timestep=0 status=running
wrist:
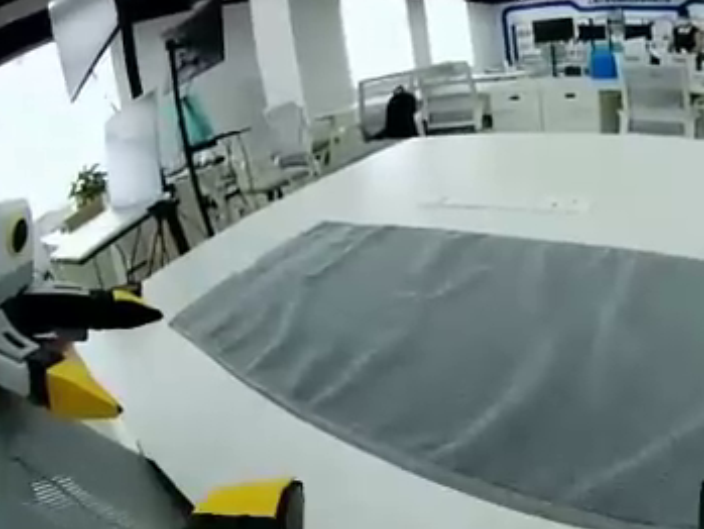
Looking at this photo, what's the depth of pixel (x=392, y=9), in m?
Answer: 5.70 metres
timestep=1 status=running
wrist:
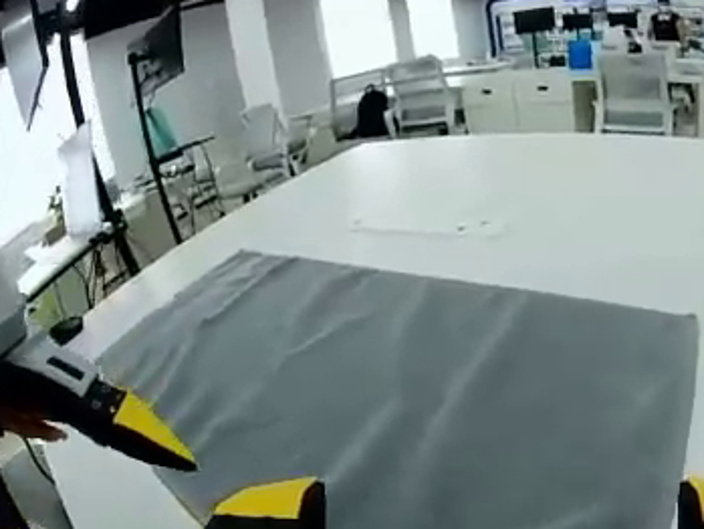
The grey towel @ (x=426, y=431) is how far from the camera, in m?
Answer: 0.29 metres
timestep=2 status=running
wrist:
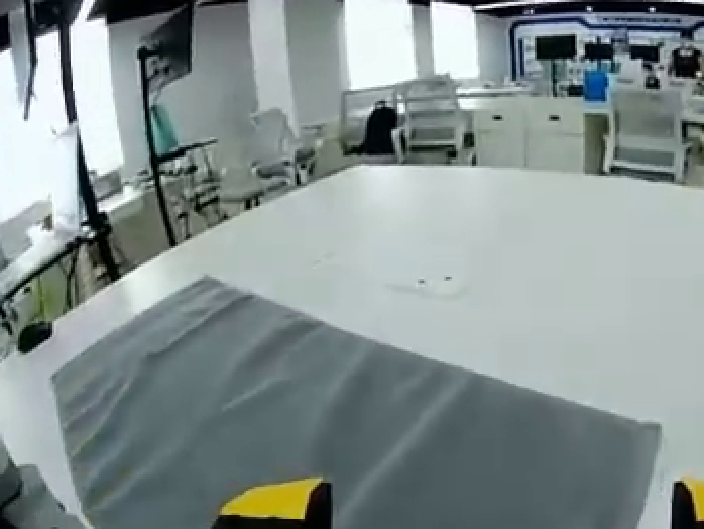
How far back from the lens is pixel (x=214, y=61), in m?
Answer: 4.74 metres
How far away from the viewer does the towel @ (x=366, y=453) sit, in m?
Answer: 0.30 metres
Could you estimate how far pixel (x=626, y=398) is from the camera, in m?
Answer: 0.27 metres
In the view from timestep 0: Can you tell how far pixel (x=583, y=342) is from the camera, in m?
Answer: 0.31 metres
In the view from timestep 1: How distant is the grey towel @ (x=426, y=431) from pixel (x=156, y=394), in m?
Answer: 0.33 metres
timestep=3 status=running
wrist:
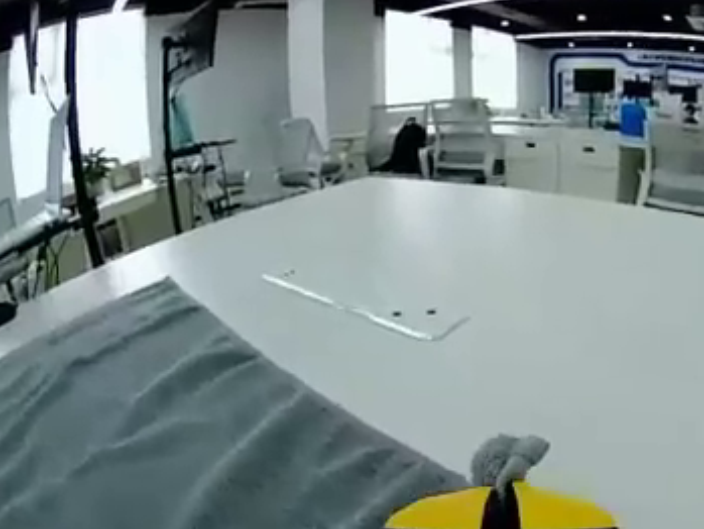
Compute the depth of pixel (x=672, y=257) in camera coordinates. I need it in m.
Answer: 0.44 metres
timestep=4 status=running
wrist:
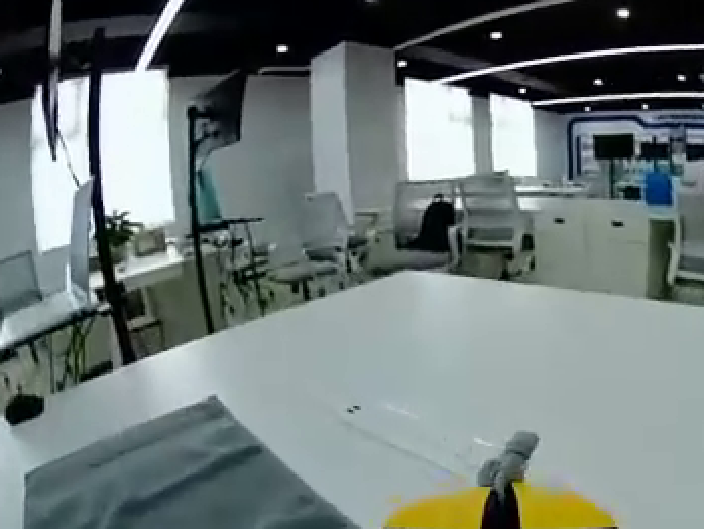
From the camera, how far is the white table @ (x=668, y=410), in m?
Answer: 0.35 metres
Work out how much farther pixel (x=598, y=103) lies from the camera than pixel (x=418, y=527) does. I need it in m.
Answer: 5.01 metres
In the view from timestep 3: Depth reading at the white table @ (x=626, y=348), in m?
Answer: 0.29 metres
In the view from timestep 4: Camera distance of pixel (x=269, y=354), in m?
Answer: 0.73 metres
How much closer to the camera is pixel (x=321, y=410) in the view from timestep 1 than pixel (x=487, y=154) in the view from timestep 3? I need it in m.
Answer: 2.38 metres
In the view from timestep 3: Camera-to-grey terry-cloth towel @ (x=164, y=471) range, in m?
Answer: 0.25 metres
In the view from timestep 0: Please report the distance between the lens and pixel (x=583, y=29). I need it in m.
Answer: 4.59 metres
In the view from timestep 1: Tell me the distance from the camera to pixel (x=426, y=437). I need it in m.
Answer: 0.28 metres
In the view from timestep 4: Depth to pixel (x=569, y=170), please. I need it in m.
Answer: 5.37 metres
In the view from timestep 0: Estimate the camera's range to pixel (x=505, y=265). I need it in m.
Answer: 0.47 metres
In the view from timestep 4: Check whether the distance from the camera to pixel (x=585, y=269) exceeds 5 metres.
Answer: No
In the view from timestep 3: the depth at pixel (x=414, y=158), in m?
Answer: 2.79 metres
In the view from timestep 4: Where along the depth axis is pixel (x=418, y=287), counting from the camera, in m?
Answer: 1.02 metres
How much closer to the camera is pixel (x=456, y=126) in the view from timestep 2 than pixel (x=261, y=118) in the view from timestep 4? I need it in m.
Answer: 2.20 metres
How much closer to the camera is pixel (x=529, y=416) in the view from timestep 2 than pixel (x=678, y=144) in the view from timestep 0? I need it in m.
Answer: 0.48 metres
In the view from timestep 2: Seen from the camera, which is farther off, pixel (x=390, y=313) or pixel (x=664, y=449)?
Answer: Pixel (x=390, y=313)
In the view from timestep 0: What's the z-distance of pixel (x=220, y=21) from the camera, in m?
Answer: 1.76 metres
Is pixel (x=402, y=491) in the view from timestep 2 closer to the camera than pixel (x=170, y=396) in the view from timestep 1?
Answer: Yes
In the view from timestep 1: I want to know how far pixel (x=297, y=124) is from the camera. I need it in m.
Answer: 4.03 metres
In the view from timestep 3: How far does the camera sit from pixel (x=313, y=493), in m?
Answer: 0.22 metres
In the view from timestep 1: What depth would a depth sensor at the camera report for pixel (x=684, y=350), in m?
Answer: 0.26 metres
